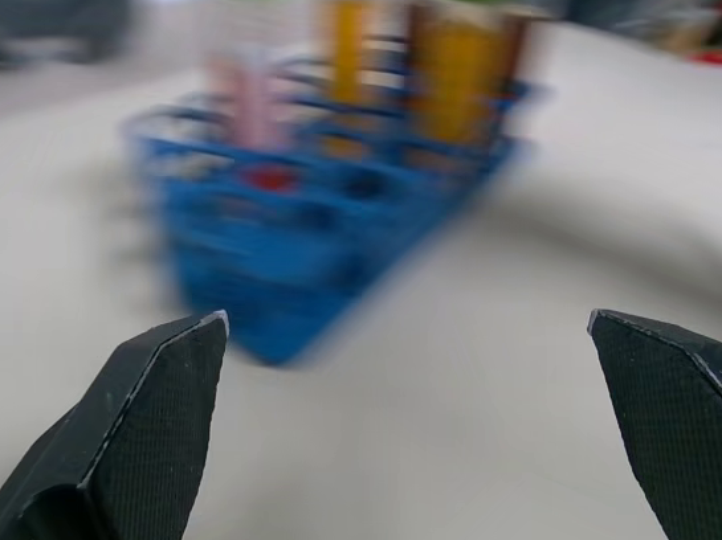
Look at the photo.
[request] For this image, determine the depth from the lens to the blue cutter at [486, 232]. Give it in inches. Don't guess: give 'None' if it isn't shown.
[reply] None
